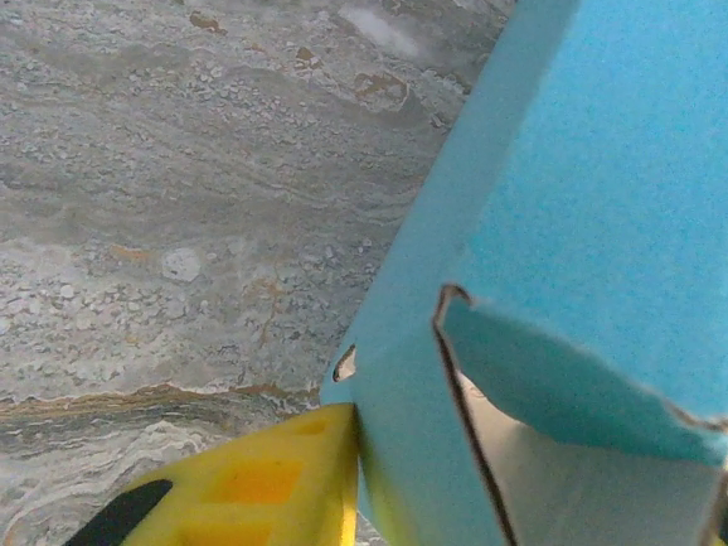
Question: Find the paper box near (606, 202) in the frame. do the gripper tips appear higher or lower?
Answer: Lower

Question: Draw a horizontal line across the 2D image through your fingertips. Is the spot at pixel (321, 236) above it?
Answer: Yes

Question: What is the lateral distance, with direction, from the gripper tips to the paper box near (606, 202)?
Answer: Right 0.023 m

